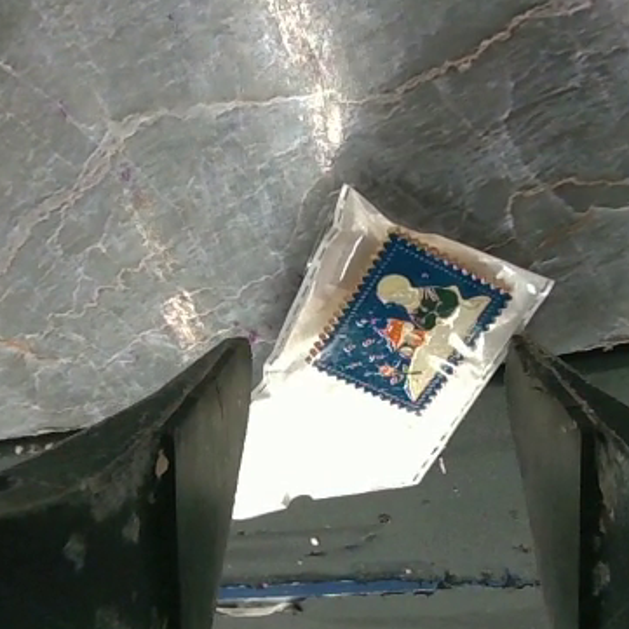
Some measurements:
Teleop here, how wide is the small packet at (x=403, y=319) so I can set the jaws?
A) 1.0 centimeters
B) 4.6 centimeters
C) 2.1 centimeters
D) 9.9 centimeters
B) 4.6 centimeters
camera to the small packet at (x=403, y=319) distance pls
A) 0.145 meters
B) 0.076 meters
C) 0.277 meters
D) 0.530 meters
A) 0.145 meters
